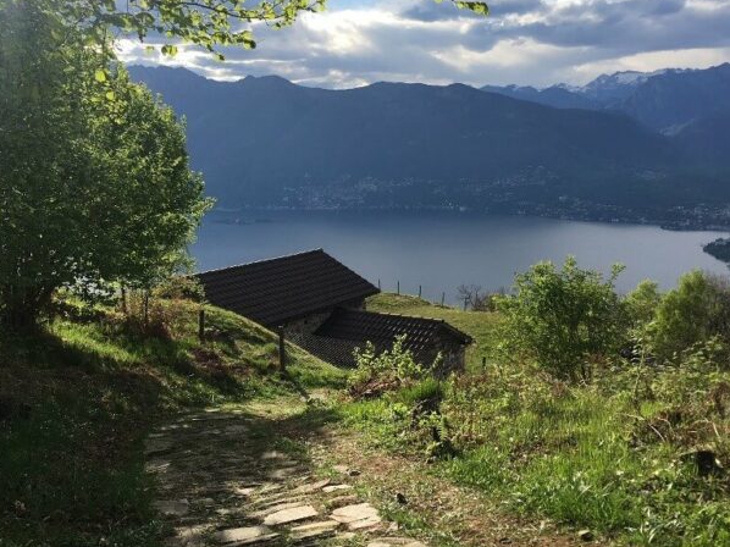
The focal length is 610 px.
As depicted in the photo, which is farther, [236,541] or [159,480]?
[159,480]

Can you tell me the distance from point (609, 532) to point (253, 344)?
20984mm

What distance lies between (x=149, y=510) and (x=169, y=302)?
20.5 metres

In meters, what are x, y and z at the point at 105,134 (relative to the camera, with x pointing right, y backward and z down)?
(-6.36, -14.77, -3.40)

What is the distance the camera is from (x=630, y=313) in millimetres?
21993

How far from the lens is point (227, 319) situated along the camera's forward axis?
27565 millimetres

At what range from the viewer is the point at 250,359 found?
897 inches

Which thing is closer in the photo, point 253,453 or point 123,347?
point 253,453

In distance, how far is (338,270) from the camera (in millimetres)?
43607

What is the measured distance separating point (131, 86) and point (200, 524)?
38.2ft

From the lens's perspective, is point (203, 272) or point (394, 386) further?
point (203, 272)

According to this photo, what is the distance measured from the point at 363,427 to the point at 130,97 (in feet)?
25.3

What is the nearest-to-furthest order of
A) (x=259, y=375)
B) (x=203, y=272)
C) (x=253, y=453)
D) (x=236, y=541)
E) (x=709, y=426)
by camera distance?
(x=236, y=541) < (x=709, y=426) < (x=253, y=453) < (x=259, y=375) < (x=203, y=272)

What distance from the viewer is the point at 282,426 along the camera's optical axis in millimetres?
12445

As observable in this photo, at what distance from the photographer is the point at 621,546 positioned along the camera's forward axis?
529cm

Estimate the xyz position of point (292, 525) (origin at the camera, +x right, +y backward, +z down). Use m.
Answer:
(-0.72, -6.21, 2.50)

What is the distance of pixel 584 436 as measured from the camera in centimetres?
785

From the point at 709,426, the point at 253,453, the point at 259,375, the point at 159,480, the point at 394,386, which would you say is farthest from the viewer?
the point at 259,375

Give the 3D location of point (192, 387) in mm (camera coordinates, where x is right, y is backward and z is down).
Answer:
(-4738, -16895, 3111)

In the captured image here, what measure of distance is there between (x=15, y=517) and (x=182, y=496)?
1995 mm

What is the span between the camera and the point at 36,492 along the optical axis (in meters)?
6.63

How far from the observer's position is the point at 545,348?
829 inches

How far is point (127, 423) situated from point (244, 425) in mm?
2241
